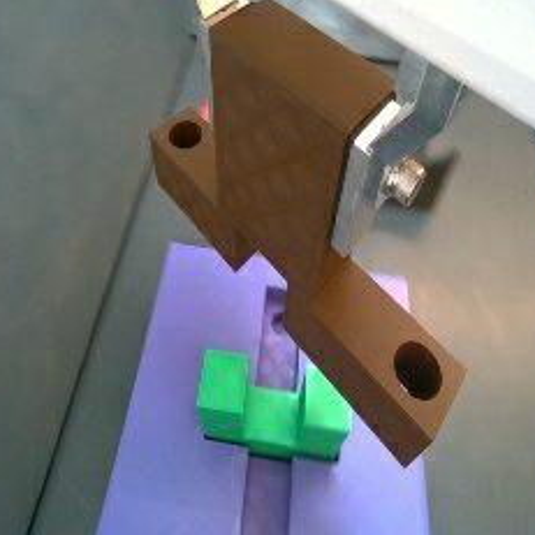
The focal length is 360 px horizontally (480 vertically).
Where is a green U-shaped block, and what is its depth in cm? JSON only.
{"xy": [316, 420], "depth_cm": 23.2}
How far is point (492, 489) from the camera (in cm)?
31.1
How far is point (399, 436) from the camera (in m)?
0.16
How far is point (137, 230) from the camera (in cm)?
43.1
